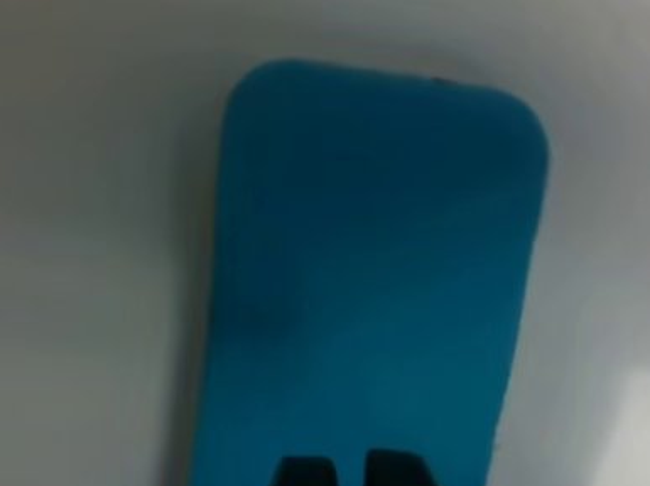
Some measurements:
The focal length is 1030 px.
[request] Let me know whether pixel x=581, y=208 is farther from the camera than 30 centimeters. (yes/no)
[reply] no
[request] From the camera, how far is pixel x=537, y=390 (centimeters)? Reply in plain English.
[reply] From the lens, pixel x=537, y=390 is about 22 centimeters away.
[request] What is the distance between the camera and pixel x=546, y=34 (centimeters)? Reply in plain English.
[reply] The camera is separated from pixel x=546, y=34 by 21 centimeters.
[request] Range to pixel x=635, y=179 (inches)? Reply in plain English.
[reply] The camera is separated from pixel x=635, y=179 by 9 inches.
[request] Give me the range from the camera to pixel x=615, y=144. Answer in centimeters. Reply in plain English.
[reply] The z-distance from the camera to pixel x=615, y=144 is 22 centimeters.
